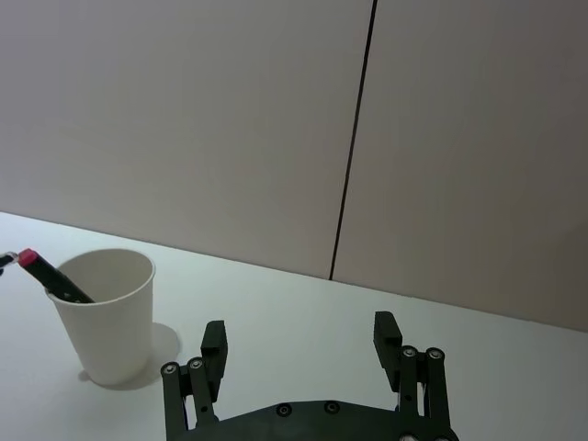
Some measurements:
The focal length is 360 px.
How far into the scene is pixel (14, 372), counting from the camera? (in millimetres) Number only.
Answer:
345
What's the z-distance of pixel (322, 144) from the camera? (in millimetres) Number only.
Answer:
441
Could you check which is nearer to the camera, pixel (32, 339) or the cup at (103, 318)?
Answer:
cup at (103, 318)
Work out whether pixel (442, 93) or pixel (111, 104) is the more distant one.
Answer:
pixel (111, 104)
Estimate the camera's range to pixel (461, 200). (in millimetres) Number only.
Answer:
430
